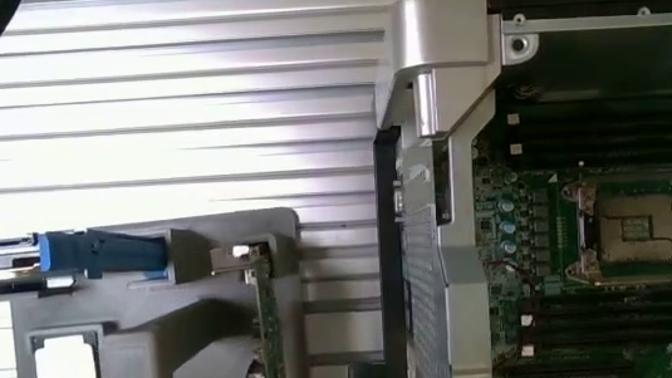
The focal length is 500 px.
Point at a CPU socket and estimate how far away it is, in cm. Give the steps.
Pixel: (638, 232)
Opposite edges: (631, 176), (636, 284)
Size in the image = sqrt((636 - 631)^2 + (284 - 176)^2) = 108 px
Actual size ≈ 7.5 cm
Distance = focal length * actual size / size in the image = 500 * 7.5 / 108 = 34.7 cm
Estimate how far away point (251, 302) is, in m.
0.364
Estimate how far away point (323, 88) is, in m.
0.367
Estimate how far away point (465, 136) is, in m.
0.213
